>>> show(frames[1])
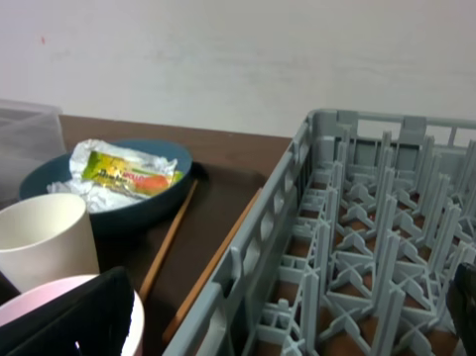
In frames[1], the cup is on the left.
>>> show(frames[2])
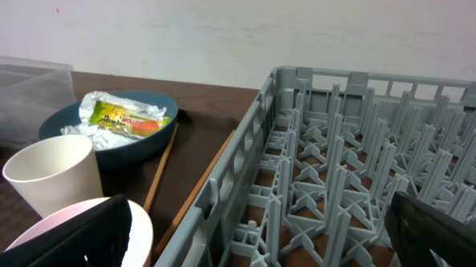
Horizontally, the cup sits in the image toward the left.
